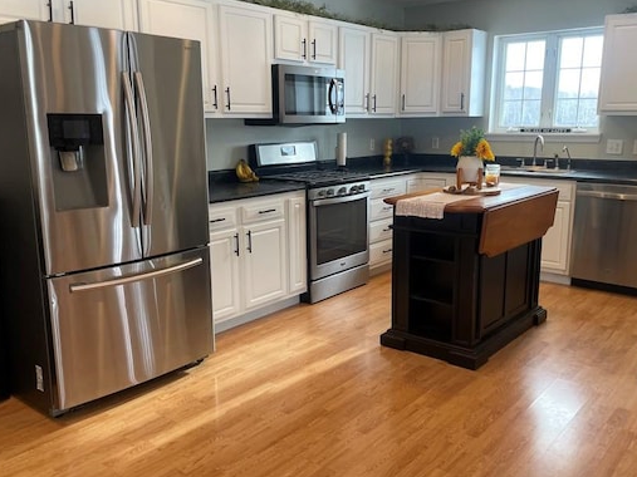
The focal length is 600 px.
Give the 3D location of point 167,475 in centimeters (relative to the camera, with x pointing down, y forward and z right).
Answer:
(95, 239, -60)

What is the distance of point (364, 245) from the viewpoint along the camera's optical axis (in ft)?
16.4

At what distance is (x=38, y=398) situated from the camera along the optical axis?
2892 millimetres

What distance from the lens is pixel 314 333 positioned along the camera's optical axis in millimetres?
3938

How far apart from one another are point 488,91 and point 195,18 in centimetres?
313

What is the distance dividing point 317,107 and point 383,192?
3.15 ft

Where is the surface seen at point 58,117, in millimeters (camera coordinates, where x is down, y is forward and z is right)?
(-522, 2616, -1121)

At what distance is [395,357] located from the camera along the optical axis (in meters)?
3.53

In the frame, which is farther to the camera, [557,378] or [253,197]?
[253,197]

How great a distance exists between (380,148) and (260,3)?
2.32 metres

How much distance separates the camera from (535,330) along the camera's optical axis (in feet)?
12.9

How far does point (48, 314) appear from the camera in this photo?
2.71 meters

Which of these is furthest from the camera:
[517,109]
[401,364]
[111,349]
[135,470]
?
[517,109]

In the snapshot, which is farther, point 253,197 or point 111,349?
point 253,197

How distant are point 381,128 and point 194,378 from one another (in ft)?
12.2

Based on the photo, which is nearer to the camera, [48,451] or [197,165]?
[48,451]

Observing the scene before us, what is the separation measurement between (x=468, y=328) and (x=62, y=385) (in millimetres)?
2116

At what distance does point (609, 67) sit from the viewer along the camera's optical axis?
187 inches

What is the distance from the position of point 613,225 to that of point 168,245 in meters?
3.37

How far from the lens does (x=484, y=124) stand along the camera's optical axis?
5904 mm

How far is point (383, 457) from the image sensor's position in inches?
97.9

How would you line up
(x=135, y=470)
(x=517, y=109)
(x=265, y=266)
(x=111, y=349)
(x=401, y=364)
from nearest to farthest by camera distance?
(x=135, y=470), (x=111, y=349), (x=401, y=364), (x=265, y=266), (x=517, y=109)

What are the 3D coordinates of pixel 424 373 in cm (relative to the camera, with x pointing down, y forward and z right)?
(75, 330, 58)
